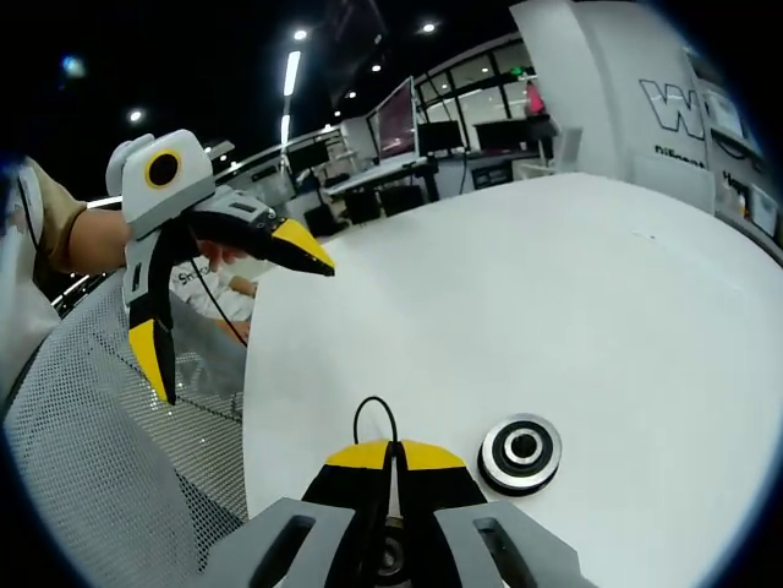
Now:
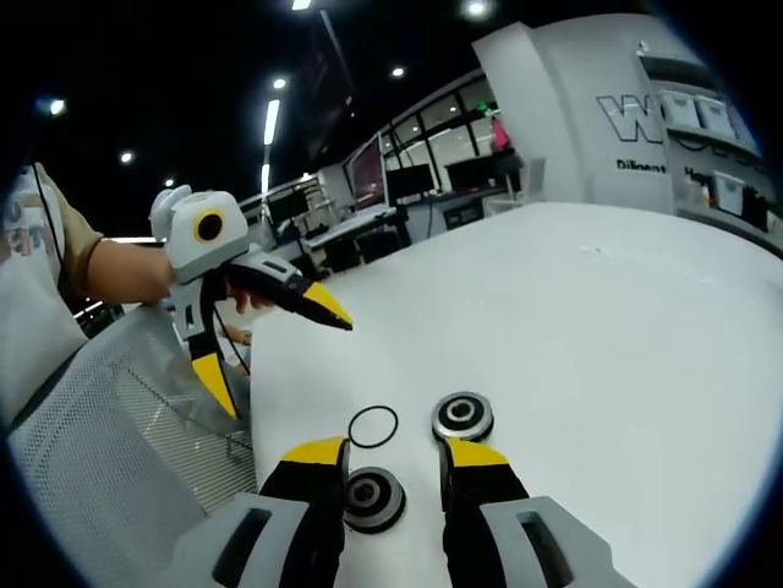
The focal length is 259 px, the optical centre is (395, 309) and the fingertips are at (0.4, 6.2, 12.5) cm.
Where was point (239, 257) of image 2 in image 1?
[202, 202]
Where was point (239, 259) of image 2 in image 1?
[202, 204]
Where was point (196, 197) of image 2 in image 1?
[155, 140]
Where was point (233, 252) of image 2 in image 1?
[195, 198]
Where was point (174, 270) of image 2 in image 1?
[130, 225]
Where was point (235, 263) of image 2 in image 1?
[198, 210]
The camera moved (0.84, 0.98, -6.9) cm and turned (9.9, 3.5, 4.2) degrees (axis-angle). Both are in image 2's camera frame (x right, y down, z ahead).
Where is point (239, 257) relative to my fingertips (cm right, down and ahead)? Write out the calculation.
Match in image 1: (202, 202)
Lens distortion: too large to triangulate
Depth by eye ≈ 20.0 cm
Right of the camera ≈ -14.1 cm
Down from the camera ≈ -4.7 cm
From the fingertips = (right, down, depth) - fingertips = (-14.1, -4.7, 20.0) - (0.4, 6.2, 12.5) = (-14.5, -10.9, 7.5) cm
Would closing now pinch that exact spot? no
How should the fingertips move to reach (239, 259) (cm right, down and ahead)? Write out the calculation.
Match in image 1: (202, 204)
Lens distortion: too large to triangulate
Depth by eye ≈ 19.9 cm
Right of the camera ≈ -14.0 cm
Down from the camera ≈ -4.5 cm
From the fingertips = (right, down, depth) - fingertips = (-14.0, -4.5, 19.9) - (0.4, 6.2, 12.5) = (-14.4, -10.7, 7.4) cm
Would closing now pinch that exact spot? no
